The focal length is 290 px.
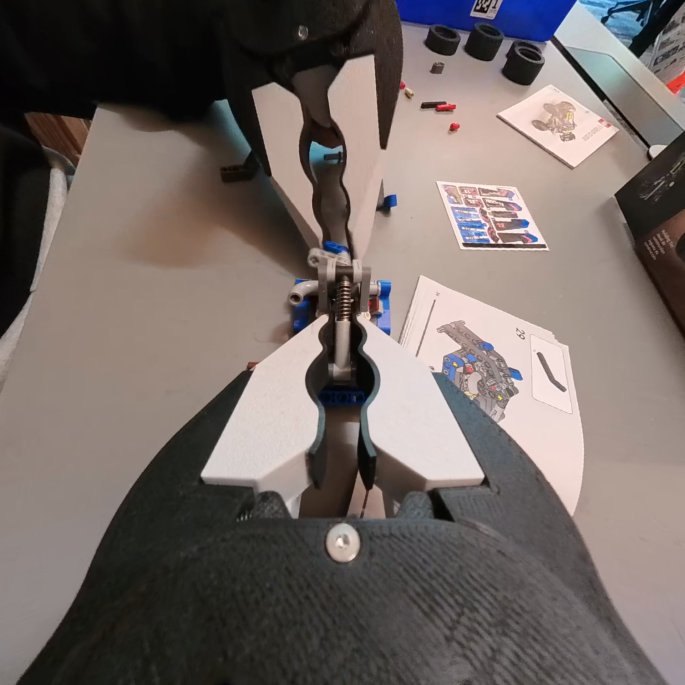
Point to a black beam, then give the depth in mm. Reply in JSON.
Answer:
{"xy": [233, 172], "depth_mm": 212}

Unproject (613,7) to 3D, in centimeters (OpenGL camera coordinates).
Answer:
(275.6, 341.4, -292.7)

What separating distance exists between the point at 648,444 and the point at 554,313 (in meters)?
0.10

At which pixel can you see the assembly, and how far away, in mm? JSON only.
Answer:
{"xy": [385, 296], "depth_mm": 172}

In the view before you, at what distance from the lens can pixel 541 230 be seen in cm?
25.6

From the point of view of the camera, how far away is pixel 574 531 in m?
0.06

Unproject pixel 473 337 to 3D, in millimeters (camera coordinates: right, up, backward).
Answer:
(85, 3, -187)

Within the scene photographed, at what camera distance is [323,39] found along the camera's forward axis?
139 millimetres

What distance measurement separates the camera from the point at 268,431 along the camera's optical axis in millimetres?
74

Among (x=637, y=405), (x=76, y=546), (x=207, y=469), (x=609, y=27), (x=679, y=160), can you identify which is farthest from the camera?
(x=609, y=27)

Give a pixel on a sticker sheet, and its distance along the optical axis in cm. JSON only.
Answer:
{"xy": [489, 215], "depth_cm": 25.3}

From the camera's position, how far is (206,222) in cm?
19.8

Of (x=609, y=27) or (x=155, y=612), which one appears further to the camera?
(x=609, y=27)

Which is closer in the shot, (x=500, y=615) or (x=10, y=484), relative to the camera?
(x=500, y=615)

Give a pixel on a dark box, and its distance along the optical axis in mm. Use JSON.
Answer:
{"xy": [659, 222], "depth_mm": 247}

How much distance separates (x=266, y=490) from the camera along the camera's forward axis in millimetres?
64

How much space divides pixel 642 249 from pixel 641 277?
28 millimetres

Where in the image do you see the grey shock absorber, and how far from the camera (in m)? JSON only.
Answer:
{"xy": [343, 296], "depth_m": 0.130}

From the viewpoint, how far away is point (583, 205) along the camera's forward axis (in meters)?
0.28

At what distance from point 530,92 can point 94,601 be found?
0.56 m

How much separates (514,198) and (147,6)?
316 mm

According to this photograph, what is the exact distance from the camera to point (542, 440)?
0.499 feet

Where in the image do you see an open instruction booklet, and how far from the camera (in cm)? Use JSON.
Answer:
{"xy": [482, 370], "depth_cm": 17.1}
